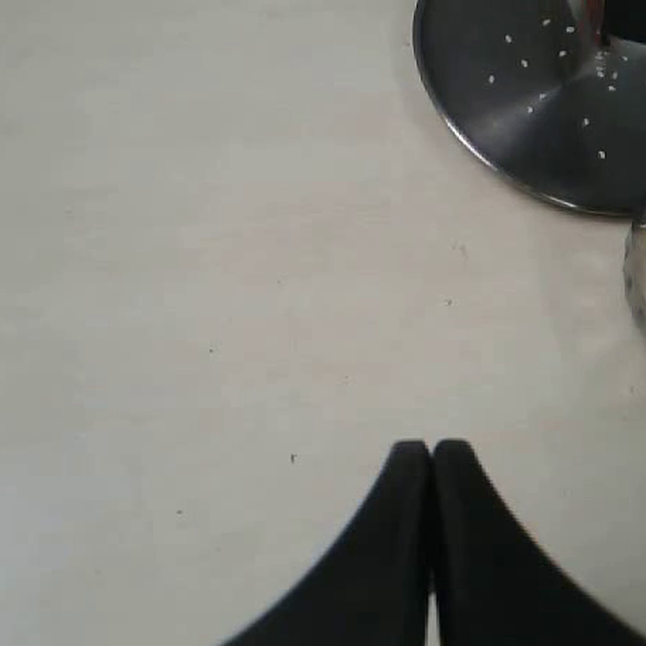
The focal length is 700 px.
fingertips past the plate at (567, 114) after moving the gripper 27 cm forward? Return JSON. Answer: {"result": false}
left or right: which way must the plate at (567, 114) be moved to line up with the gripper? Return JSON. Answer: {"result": "left"}
